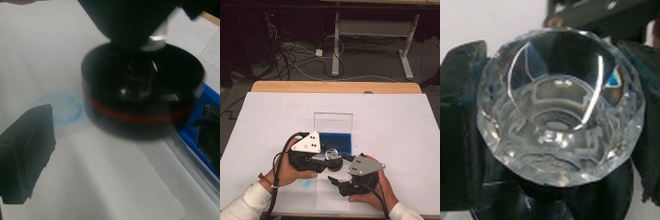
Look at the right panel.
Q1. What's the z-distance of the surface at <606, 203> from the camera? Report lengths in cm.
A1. 10.6 centimetres

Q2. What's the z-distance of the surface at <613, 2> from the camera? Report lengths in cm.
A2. 15.0 centimetres

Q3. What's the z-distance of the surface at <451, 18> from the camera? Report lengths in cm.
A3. 31.9 centimetres

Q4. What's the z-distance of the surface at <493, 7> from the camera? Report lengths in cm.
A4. 32.8 centimetres

